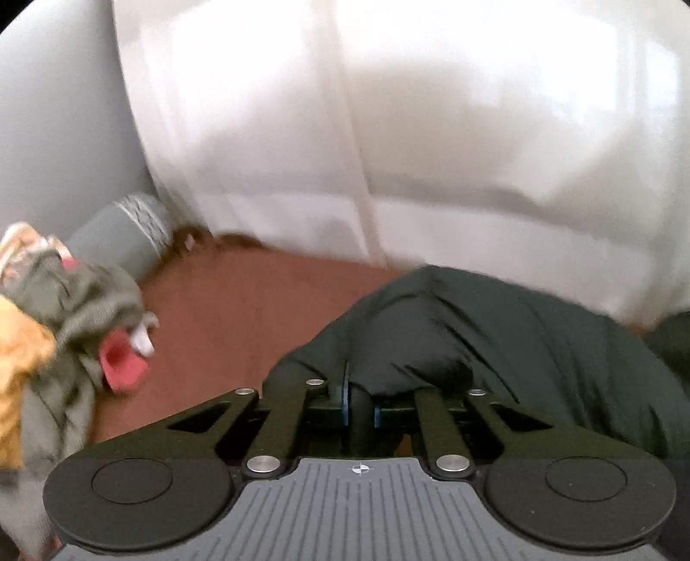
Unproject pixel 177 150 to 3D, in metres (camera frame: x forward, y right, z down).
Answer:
(0.533, -0.347, -0.285)

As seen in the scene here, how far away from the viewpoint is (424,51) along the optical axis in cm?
29.4

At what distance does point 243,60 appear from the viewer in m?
0.374

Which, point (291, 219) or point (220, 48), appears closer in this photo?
point (220, 48)

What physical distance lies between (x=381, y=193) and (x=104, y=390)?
484 mm

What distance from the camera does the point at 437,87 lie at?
319 mm

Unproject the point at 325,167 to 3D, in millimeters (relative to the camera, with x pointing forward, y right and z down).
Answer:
(458, -38, -187)

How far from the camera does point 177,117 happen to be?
0.481 metres

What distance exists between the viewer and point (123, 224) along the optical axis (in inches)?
19.98

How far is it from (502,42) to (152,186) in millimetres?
758

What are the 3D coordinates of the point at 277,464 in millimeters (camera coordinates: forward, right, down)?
(60, -16, 36)

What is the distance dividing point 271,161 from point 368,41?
0.818ft

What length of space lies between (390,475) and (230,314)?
0.442m

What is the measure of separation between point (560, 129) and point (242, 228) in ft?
1.864

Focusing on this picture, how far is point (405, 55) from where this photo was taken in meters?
0.306

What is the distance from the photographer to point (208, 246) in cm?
64.0

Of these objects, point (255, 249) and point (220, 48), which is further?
point (255, 249)

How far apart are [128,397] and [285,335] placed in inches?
9.09

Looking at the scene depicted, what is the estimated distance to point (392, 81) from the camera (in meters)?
0.334

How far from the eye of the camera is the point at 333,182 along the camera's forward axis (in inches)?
18.65
